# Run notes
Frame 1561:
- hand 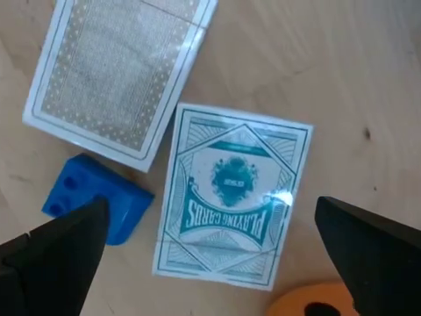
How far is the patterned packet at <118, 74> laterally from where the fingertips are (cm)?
Left 4.1 centimeters.
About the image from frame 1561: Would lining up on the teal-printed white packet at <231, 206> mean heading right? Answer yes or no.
Yes.
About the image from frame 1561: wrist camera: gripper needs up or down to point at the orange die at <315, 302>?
Down.
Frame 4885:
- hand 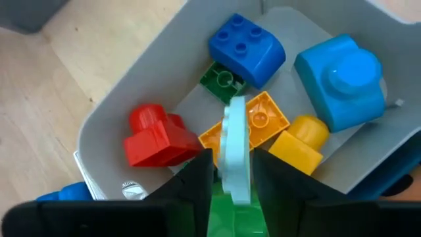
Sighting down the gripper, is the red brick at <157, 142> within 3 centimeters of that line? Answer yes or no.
No.
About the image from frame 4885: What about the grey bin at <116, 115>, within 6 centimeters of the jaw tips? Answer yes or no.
No.
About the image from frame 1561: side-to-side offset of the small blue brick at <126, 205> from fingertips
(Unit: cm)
Left 4.0 centimeters.
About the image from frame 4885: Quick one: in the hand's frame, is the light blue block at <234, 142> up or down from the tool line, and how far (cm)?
Up 1.4 centimeters.
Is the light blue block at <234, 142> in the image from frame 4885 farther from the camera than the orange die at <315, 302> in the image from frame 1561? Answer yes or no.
No.
